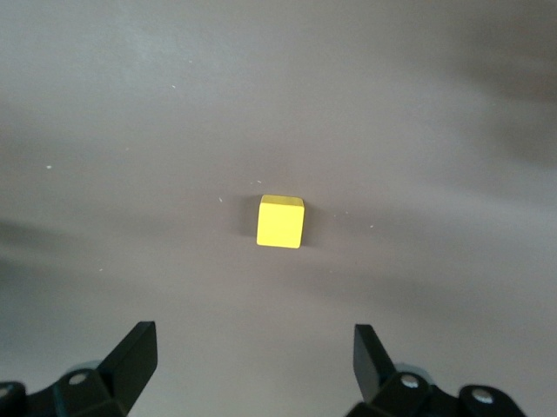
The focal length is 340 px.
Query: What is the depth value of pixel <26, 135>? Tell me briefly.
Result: Looks like 41.1 centimetres.
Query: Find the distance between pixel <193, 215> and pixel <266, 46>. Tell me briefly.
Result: Roughly 22.0 centimetres.
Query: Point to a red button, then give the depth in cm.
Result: This image doesn't seem to have a red button in it.
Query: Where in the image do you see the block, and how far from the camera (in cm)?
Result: <280, 221>, 37.5 centimetres
